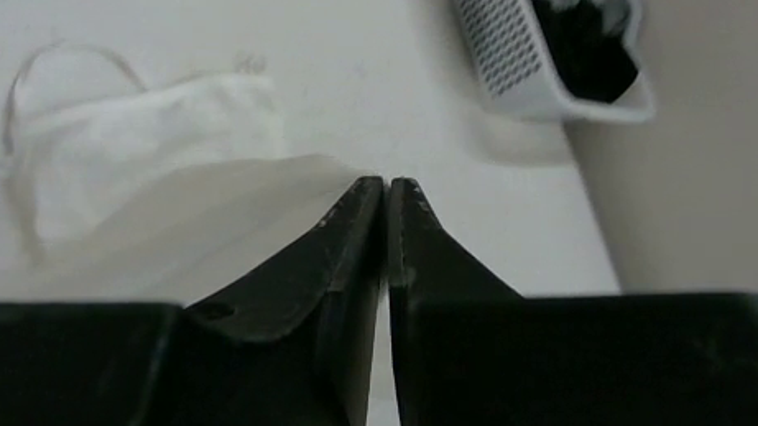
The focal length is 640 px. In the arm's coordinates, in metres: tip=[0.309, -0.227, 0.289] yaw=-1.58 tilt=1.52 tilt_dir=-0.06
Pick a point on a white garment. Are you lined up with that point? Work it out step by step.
White garment: pixel (140, 193)
Spot straight below the gripper: (9, 391)
Error right in the picture: about 0.034 m
Error up in the picture: about 0.120 m
Picture right, in the arm's axes = (cos(yaw), sin(yaw)) = (cos(-1.58), sin(-1.58)) = (-0.009, -1.000)
Picture up, in the arm's axes = (-sin(yaw), cos(yaw)) = (1.000, -0.009)
Move = error right * picture right + error up * picture up = 0.034 * (-0.009, -1.000) + 0.120 * (1.000, -0.009) = (0.120, -0.035) m
Target = tip + move = (0.309, -0.227) + (0.120, -0.035) = (0.429, -0.262) m
Length of the move = sqrt(0.120^2 + (-0.035)^2) = 0.125 m
Lined up (within 0.02 m)? 0.125 >= 0.02, so no
